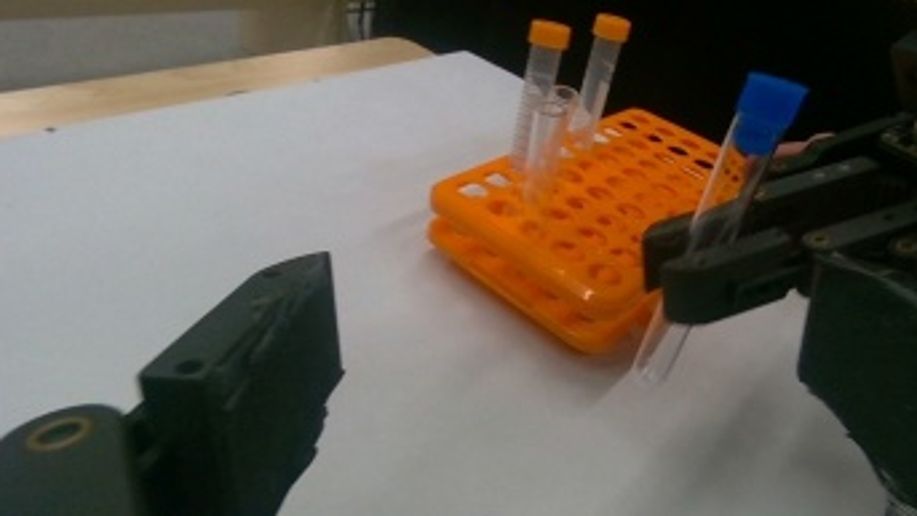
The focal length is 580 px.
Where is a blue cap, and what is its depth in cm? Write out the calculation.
Position in the image: (771, 94)
Opposite edges: (750, 150), (779, 78)
Apparent size = √((779 - 750)² + (150 - 78)²) = 78 px
Physical size ≈ 2.0 cm
Distance = focal length · physical size / apparent size = 580 · 2.0 / 78 = 14.9 cm
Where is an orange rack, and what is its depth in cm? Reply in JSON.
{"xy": [552, 255], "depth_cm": 29.0}
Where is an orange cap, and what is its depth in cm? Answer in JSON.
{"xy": [546, 30], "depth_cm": 31.0}
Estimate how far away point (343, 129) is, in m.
0.440
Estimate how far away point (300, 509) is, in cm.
21.5
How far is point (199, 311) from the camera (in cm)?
27.7
